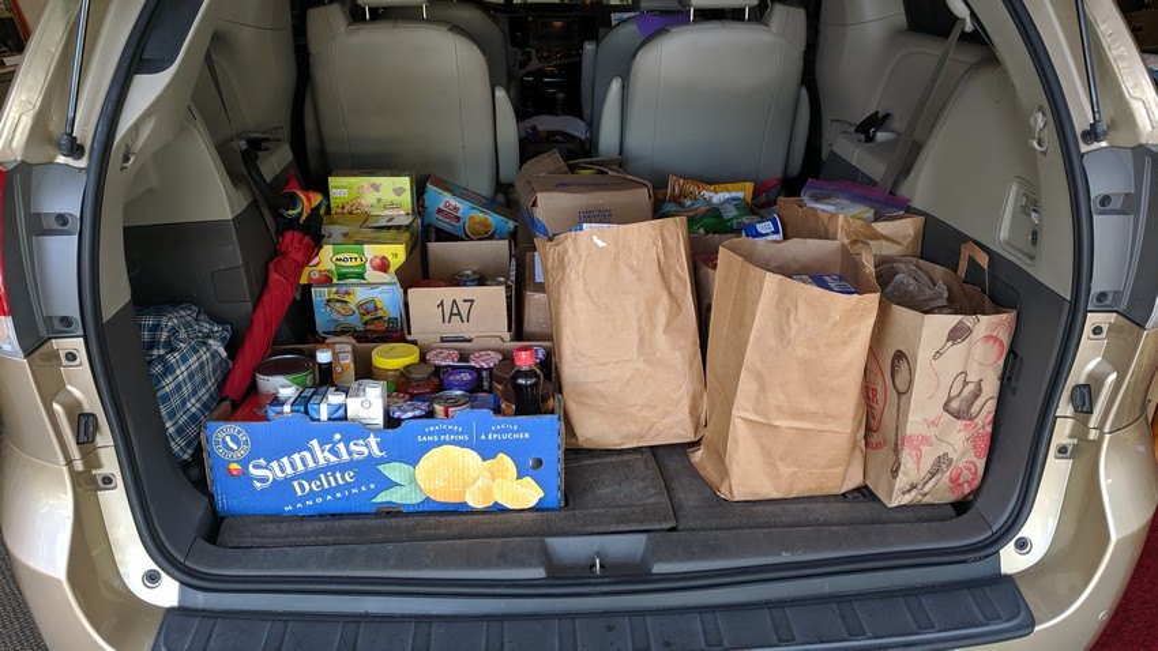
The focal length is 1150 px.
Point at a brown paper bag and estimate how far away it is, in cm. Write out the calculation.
Location: (933, 390)
Edge pixels: (912, 501), (969, 243)
Size in pixels = √((969 - 912)² + (501 - 243)²) = 264 px
Actual size ≈ 40.1 cm
Distance from the camera = focal length × actual size / size in pixels = 1150 × 40.1 / 264 = 174.7 cm
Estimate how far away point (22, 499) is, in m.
1.549
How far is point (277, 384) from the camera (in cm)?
189.2
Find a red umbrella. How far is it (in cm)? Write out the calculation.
Location: (278, 283)
Edge pixels: (235, 403), (311, 191)
Size in pixels = √((311 - 235)² + (403 - 191)²) = 225 px
Actual size ≈ 41.3 cm
Distance from the camera = focal length × actual size / size in pixels = 1150 × 41.3 / 225 = 211.1 cm
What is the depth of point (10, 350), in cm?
147.2
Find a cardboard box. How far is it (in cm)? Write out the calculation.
Location: (372, 461)
Edge pixels: (209, 471), (560, 447)
Size in pixels = √((560 - 209)² + (471 - 447)²) = 352 px
Actual size ≈ 53.9 cm
Distance from the camera = focal length × actual size / size in pixels = 1150 × 53.9 / 352 = 176.1 cm
